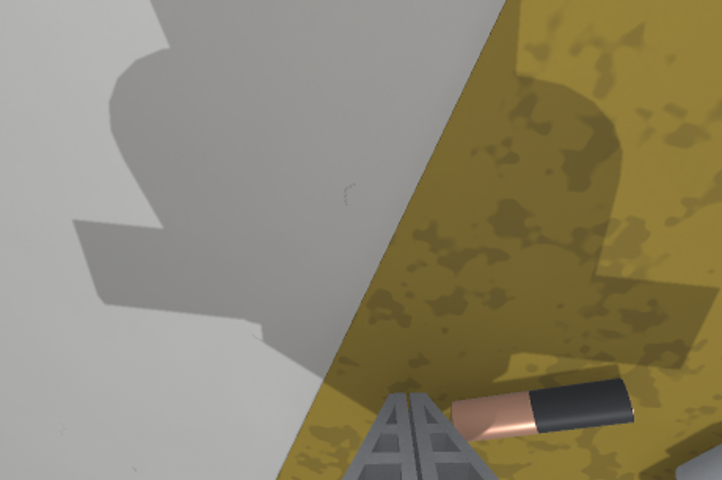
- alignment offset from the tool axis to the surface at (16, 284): 105 millimetres left / 39 millimetres up
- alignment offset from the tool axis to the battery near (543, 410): 33 millimetres right / 13 millimetres up
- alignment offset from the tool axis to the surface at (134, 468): 96 millimetres left / 44 millimetres down
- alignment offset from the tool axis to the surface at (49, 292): 97 millimetres left / 36 millimetres up
